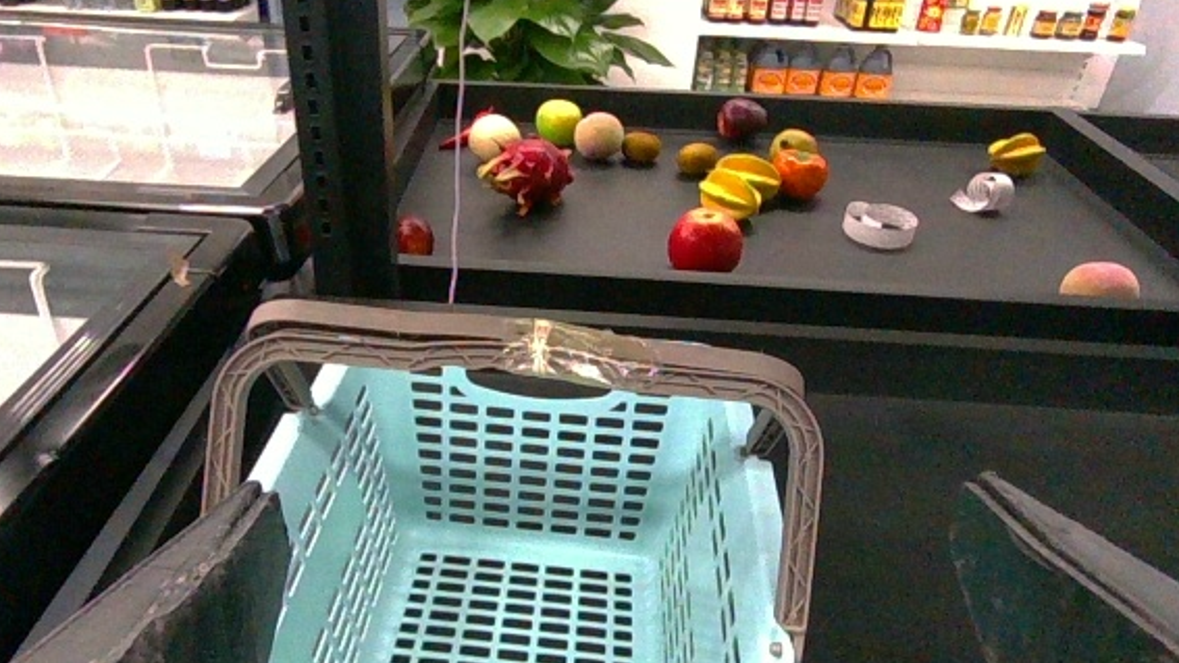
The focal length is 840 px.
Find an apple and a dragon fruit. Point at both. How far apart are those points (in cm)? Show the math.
Apple: pixel (705, 242), depth ≈ 109.8 cm
Dragon fruit: pixel (529, 169), depth ≈ 123.7 cm
Offset in the image plane ≈ 26.3 cm
Depth offset = 123.7 − 109.8 = 13.9 cm
Total distance = √(offset in the image plane² + depth offset²) = √(26.3² + 13.9²) = 29.7 cm
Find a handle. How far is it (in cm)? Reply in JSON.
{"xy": [290, 333], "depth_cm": 37.9}
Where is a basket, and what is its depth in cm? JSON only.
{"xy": [529, 641], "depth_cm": 60.3}
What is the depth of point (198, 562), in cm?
8.1
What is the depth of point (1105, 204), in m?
1.40
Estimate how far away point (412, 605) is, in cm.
62.4
